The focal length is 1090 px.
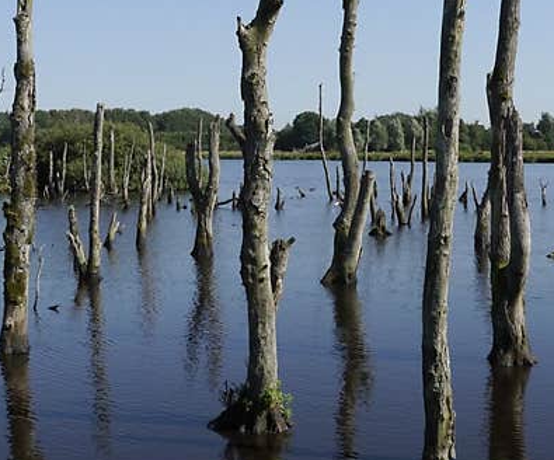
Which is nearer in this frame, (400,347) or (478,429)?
(478,429)

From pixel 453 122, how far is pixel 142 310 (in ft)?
40.7

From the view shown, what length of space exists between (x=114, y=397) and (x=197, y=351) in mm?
3176

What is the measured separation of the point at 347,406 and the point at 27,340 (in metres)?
5.40

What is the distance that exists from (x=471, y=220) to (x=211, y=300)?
82.0ft

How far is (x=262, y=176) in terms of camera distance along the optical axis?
11205 mm

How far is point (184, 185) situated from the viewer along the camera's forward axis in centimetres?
5989

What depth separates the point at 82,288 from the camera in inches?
921

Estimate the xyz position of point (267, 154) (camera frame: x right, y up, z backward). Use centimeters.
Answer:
(-10, 77, -1119)

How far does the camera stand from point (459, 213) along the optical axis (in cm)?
4873

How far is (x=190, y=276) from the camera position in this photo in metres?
25.7

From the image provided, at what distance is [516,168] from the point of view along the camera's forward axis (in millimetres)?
14087

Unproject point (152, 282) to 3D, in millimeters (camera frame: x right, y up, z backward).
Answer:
(-2817, -1188, -24592)

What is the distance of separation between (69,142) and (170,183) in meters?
6.49

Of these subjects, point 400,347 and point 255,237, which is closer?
point 255,237

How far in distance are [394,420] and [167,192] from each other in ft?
146

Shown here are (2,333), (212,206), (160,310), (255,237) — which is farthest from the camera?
(212,206)

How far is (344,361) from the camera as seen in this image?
15.9 metres

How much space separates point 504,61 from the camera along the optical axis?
14.0 metres

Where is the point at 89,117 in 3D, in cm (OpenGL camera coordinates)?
(-1312, 788, -7606)

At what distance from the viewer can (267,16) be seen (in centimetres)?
1118

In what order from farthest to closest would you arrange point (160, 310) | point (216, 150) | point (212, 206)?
point (212, 206) > point (216, 150) > point (160, 310)

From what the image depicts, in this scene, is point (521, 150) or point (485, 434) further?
point (521, 150)
